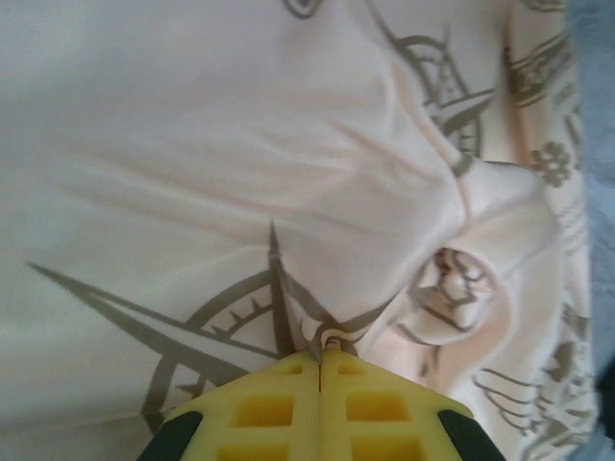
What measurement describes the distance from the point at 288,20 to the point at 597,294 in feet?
0.87

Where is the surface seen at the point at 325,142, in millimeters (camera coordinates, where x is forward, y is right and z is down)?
(103, 4, -24)

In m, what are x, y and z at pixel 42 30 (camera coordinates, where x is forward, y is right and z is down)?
(0.078, -0.056, -0.042)

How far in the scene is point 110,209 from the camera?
87mm

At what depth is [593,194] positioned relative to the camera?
0.764 ft

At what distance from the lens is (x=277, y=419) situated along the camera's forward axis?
0.235 feet

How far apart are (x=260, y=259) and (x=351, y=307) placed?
0.03 meters

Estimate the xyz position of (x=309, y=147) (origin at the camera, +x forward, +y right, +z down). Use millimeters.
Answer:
(102, -1, -23)

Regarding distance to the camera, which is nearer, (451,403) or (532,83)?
(451,403)

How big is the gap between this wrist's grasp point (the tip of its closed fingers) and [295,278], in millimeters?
24

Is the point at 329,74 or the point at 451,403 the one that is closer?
the point at 451,403

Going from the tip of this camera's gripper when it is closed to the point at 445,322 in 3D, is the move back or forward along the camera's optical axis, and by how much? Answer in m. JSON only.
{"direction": "forward", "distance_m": 0.024}

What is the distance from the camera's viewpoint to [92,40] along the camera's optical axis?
0.268ft

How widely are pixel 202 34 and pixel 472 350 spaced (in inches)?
5.04

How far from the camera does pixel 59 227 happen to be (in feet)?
0.27

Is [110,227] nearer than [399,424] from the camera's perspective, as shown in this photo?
No

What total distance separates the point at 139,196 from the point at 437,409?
77mm

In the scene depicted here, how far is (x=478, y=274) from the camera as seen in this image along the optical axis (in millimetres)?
112

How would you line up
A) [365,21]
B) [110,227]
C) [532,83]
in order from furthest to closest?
[532,83]
[365,21]
[110,227]

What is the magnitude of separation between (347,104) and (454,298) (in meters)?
0.07

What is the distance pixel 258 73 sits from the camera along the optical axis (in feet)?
0.32

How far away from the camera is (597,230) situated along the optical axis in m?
0.24

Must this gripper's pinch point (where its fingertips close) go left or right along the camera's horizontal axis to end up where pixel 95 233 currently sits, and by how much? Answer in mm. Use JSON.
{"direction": "left", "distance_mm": 51}

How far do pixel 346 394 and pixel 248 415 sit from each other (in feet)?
0.06

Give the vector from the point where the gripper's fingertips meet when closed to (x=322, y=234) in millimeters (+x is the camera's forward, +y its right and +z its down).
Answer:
(6, 1, -34)

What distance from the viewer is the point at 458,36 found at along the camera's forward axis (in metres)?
0.14

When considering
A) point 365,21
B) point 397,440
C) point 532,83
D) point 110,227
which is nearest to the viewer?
point 397,440
